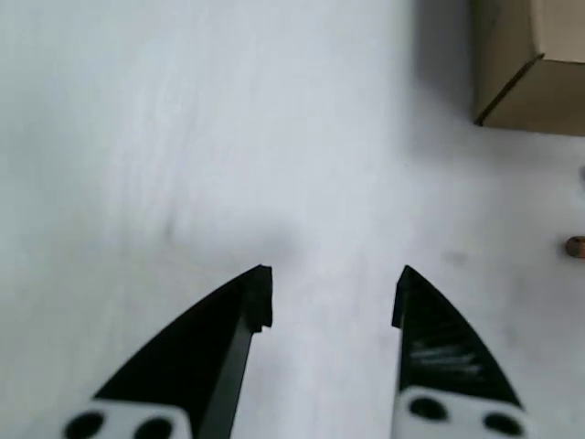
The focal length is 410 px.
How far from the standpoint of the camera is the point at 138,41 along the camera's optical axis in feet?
0.69

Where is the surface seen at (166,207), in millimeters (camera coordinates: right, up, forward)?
(-56, 6, 184)

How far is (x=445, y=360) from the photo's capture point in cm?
9.0

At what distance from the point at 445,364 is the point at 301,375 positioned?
0.283 ft

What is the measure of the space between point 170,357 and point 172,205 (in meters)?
0.10

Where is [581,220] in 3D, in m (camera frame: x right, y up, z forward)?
(0.127, 0.000, 0.181)

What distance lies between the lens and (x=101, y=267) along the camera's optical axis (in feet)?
0.58

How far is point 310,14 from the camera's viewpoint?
0.21 m

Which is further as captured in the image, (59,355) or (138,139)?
(138,139)

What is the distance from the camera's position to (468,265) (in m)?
0.17

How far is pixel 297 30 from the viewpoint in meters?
0.21

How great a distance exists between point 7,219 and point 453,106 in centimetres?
21.0

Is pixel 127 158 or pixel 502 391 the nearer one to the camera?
pixel 502 391

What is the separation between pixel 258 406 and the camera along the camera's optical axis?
0.525 feet

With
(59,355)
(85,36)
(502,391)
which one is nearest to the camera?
(502,391)

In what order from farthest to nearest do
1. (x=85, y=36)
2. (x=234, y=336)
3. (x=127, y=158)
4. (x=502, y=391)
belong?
(x=85, y=36) → (x=127, y=158) → (x=234, y=336) → (x=502, y=391)

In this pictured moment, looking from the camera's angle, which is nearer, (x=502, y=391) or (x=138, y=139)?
(x=502, y=391)

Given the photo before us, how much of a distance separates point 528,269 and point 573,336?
1.21 inches

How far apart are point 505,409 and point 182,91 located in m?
0.18

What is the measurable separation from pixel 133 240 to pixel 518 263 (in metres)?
0.17

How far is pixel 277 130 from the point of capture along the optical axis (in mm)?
195

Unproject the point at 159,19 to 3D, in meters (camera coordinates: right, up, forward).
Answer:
(-0.069, 0.103, 0.214)

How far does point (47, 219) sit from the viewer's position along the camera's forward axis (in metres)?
0.18
